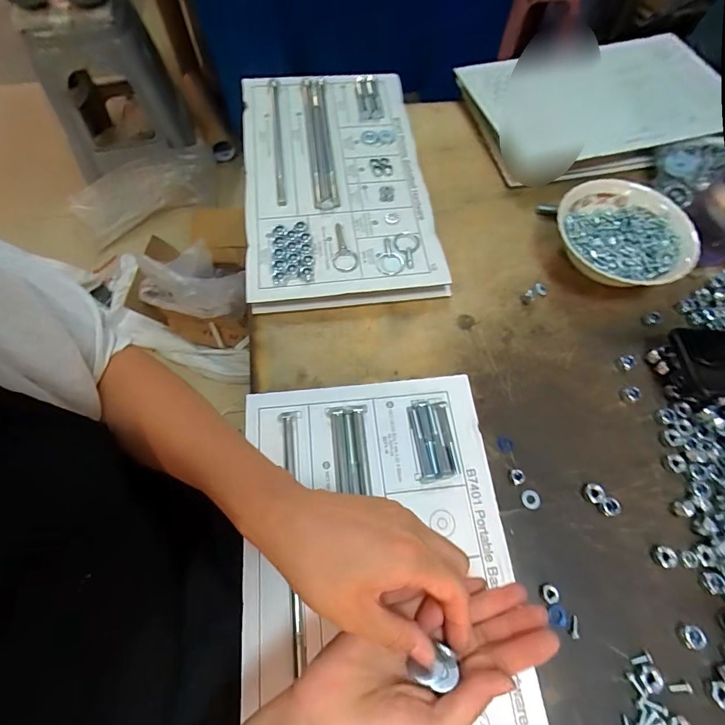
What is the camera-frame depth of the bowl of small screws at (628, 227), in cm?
47.8
